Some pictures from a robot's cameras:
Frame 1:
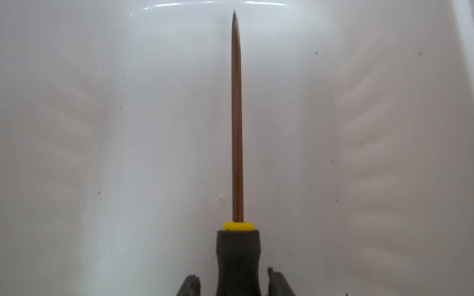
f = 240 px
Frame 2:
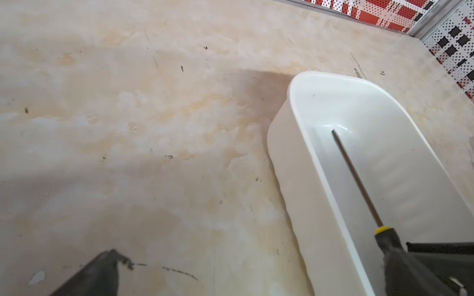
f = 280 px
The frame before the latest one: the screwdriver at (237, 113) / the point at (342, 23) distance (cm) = 7
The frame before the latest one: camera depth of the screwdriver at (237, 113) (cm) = 13
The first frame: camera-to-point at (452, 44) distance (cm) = 8
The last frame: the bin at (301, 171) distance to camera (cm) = 22
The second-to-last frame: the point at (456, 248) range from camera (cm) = 8
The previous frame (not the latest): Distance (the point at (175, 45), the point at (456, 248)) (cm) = 15
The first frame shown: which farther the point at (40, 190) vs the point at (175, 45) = point at (175, 45)
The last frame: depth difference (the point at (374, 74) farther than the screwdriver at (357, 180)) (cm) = 17
